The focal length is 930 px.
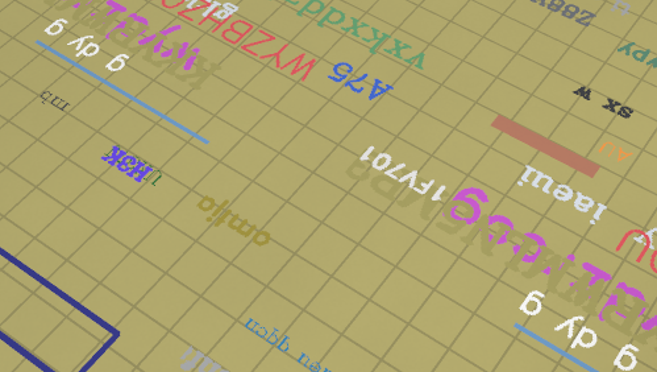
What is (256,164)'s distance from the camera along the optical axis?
0.760ft

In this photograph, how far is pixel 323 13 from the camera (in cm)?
26.1

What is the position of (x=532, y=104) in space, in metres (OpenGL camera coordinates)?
(0.053, 0.021, -0.240)

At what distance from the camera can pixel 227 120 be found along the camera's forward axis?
0.240m

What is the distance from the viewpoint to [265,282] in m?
0.212

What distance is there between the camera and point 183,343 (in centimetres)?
20.4

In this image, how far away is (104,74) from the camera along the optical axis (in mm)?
251

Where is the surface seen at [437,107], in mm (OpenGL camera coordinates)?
(28, 20, -240)

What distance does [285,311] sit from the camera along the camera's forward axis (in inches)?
8.16

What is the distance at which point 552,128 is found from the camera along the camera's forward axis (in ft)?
0.770

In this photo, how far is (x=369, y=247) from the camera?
0.709ft
